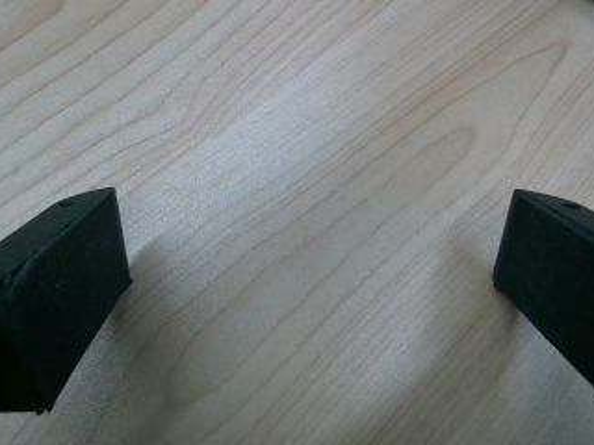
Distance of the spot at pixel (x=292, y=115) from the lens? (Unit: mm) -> Approximately 114 mm
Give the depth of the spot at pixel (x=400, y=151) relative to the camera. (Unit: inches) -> Approximately 4.4 in
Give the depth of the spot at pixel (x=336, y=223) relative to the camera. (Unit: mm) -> Approximately 102 mm
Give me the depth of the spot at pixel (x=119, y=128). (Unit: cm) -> Approximately 11.1 cm
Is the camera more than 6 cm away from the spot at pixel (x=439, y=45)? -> Yes
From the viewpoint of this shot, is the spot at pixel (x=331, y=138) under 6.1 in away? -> Yes
